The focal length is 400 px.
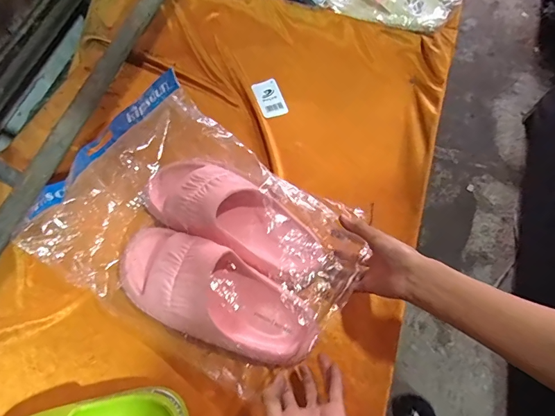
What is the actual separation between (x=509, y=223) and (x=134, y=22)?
1284mm

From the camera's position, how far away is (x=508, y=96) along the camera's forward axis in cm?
162.5

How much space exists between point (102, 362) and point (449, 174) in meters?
1.30

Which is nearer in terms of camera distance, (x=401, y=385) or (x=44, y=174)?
(x=44, y=174)

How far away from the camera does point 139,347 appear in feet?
1.63

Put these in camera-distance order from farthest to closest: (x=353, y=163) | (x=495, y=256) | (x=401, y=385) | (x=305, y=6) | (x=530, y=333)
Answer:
1. (x=495, y=256)
2. (x=401, y=385)
3. (x=305, y=6)
4. (x=353, y=163)
5. (x=530, y=333)

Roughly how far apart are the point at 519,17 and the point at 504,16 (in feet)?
0.19

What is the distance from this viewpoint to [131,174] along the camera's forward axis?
1.771 ft

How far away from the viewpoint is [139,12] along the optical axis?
0.58 metres

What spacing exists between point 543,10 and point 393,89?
1471mm

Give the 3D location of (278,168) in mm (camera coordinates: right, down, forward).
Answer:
(0, -63, 638)

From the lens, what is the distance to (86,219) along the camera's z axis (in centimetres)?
49.8

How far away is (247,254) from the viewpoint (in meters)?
0.52

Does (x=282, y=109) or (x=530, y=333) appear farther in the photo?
(x=282, y=109)

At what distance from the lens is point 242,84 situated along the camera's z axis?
70.2cm

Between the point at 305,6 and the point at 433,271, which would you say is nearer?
the point at 433,271

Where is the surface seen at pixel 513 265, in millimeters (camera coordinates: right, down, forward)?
(720, 178, 1283)

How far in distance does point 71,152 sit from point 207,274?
0.33 meters

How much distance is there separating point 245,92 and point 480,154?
3.676 ft

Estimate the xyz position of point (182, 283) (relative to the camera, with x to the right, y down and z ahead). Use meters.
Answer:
(-0.113, 0.090, 0.463)

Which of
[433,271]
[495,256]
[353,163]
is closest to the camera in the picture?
[433,271]

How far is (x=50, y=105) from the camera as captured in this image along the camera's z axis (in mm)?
648

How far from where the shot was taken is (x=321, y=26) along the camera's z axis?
0.74 meters
